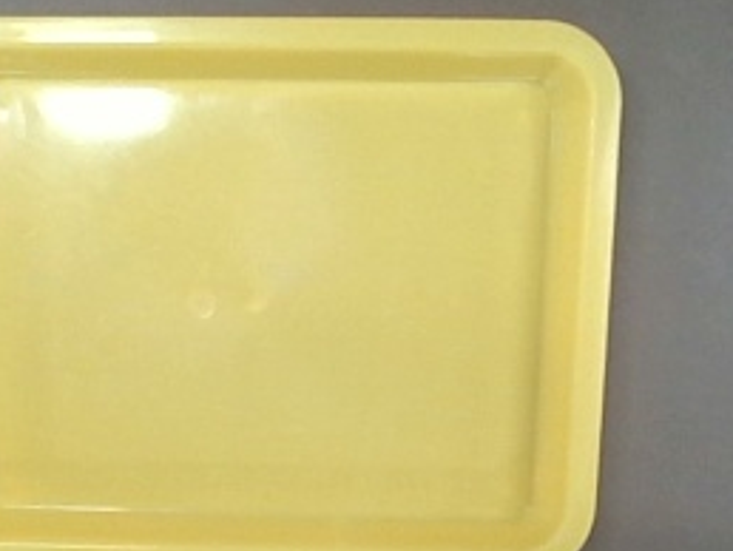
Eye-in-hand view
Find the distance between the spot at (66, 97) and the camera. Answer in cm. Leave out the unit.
54.7
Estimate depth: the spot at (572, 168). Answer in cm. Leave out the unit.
54.6
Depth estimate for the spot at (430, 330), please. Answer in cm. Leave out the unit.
55.8
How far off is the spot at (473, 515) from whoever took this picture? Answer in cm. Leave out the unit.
56.1
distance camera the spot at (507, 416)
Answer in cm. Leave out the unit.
56.1
